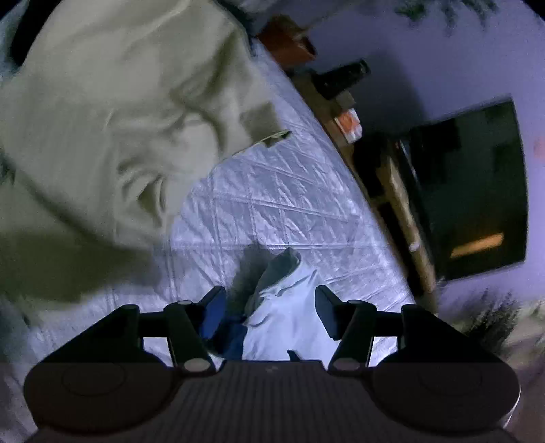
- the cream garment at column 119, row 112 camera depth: 6.1 inches.
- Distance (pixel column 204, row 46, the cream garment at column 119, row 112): 3.8 inches.
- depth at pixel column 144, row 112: 6.7 inches.
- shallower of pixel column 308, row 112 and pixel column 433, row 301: Pixel column 308, row 112.
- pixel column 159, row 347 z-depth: 6.0 inches.
